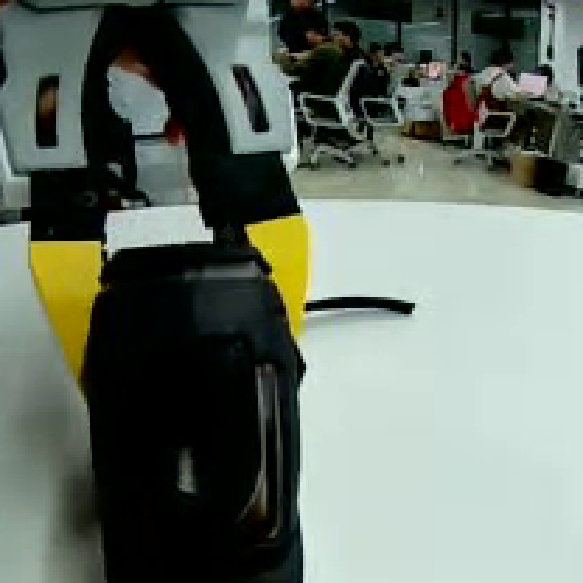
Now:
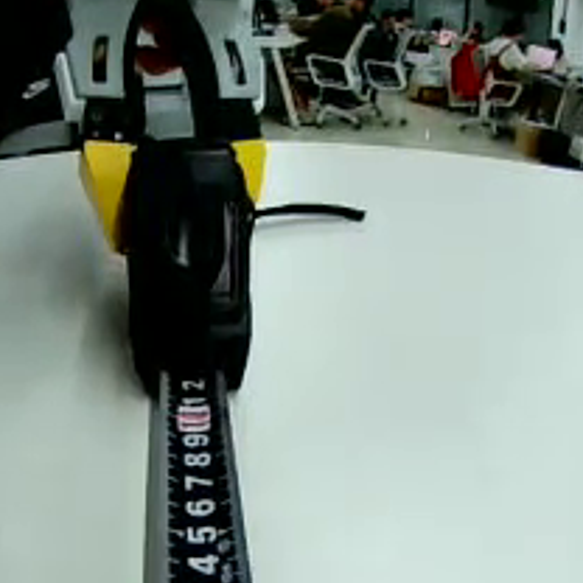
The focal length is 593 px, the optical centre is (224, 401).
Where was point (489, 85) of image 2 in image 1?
[482, 116]
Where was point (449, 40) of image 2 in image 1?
[439, 72]
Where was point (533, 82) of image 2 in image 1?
[526, 111]
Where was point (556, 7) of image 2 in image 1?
[543, 32]
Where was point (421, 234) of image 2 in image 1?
[482, 322]
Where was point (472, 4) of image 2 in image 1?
[458, 34]
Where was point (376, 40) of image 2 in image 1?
[367, 76]
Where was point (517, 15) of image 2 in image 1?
[503, 43]
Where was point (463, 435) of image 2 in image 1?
out of view
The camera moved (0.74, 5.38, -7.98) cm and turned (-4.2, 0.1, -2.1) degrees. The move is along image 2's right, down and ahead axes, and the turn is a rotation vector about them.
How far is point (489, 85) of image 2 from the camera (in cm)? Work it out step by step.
In image 1: (482, 116)
Lens distortion: too large to triangulate
Depth ~ 412.0 cm
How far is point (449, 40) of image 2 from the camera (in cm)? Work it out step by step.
In image 1: (439, 72)
Lens distortion: too large to triangulate
Depth ~ 419.3 cm
